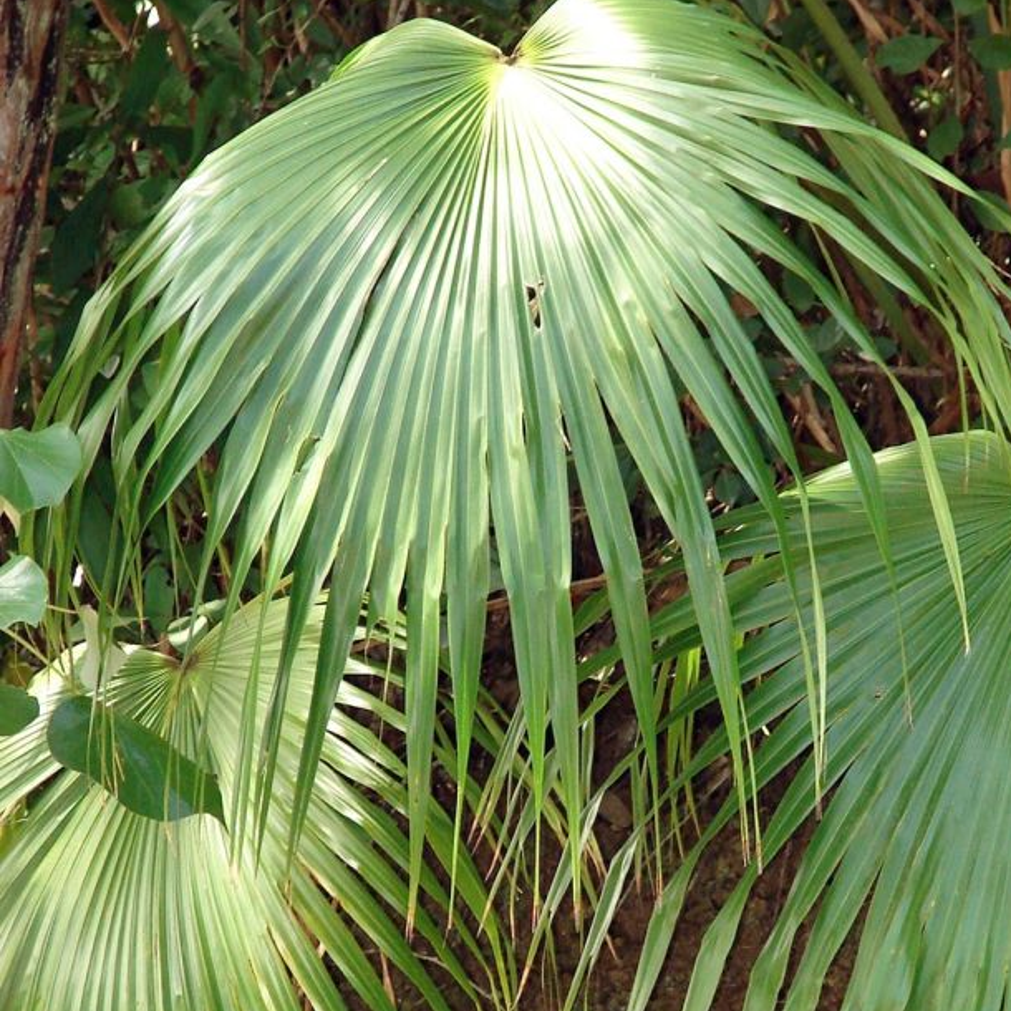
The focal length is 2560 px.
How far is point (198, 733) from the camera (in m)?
2.750
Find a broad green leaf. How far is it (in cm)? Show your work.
Location: (131, 761)
Endpoints: (52, 716), (222, 816)
Size in the image = √((222 − 52)² + (816 − 716)²) = 197 px
Physical size ≈ 19.3 cm
Distance = focal length × physical size / size in the image = 2560 × 19.3 / 197 = 250.8 cm
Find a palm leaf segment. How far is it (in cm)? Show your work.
Location: (504, 327)
Endpoints: (120, 479), (928, 161)
Size in the image = √((928 − 120)² + (479 − 161)²) = 868 px
Physical size ≈ 79.5 cm
Distance = focal length × physical size / size in the image = 2560 × 79.5 / 868 = 234.5 cm
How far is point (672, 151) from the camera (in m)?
2.387
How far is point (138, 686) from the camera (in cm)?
279.9
